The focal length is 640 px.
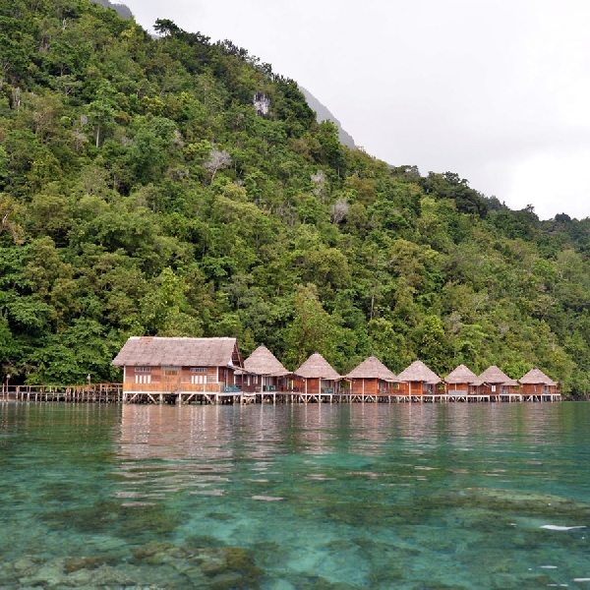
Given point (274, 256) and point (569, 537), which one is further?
point (274, 256)

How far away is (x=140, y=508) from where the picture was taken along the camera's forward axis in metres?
7.91

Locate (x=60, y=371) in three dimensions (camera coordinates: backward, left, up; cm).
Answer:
(-3725, 1373, -446)

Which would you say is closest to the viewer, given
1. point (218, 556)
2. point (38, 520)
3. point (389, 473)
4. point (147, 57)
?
point (218, 556)

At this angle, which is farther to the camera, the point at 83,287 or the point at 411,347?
the point at 411,347

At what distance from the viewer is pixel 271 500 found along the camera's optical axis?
8602 mm

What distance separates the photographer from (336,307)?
55.7m

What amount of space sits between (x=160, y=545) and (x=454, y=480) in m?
5.52

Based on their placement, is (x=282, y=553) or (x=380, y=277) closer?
(x=282, y=553)

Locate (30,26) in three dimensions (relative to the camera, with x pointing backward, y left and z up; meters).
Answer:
(-61.22, 25.40, 25.88)

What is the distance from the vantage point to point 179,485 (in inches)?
376

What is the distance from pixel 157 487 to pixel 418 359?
47896mm

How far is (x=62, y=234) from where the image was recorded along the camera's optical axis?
44.5 meters

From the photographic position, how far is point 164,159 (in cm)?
5766

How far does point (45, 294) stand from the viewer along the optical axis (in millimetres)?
38875

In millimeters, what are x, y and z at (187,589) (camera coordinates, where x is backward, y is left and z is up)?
(-5270, 892, -2439)

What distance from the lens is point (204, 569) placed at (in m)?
5.77

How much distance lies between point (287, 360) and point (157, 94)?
36.1 metres

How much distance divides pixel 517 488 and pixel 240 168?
6034 centimetres

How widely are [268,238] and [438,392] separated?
20174 millimetres

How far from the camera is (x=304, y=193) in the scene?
226 ft

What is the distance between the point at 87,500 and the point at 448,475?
5.87 metres

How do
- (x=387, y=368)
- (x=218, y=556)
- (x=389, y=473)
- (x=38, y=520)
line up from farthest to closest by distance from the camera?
(x=387, y=368)
(x=389, y=473)
(x=38, y=520)
(x=218, y=556)
